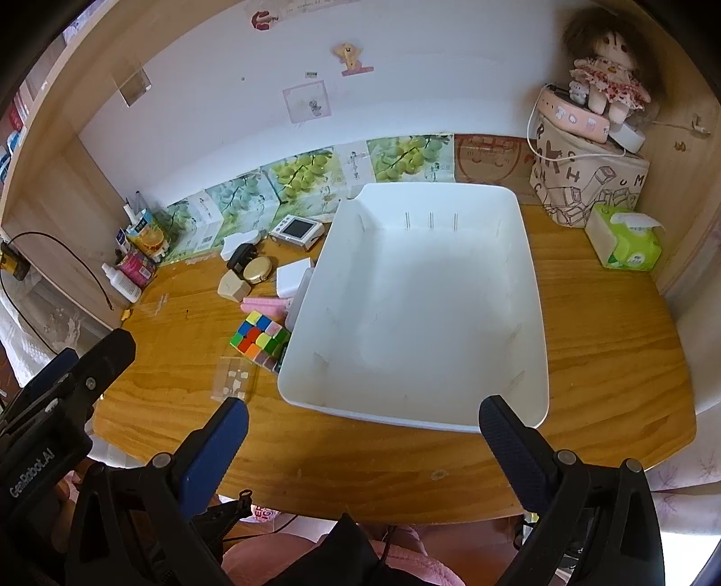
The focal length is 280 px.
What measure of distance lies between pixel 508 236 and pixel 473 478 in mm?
321

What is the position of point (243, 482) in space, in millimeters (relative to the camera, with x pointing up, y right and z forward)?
(-208, -155, 286)

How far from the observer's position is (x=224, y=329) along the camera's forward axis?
0.412m

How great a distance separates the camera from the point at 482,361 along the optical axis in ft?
1.000

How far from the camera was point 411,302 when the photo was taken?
36.4 centimetres

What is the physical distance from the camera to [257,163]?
0.461 metres

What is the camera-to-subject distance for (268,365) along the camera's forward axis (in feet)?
1.060

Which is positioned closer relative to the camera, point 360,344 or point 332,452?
point 332,452

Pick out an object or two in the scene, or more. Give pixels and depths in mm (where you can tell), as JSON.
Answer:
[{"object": "clear small case", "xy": [235, 379]}, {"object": "colourful cube", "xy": [260, 341], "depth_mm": 314}]

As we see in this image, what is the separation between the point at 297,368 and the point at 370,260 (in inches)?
8.23

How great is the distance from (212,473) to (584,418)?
14.27 inches

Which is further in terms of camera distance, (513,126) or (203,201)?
(203,201)

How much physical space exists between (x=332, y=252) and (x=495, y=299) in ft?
0.731

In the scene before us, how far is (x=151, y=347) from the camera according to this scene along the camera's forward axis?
1.429ft

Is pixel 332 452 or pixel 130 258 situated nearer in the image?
pixel 332 452

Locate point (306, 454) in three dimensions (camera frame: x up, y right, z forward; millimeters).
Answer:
(-158, -68, 294)

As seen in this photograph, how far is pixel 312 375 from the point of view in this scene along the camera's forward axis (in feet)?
1.015

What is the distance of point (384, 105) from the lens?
36.4cm
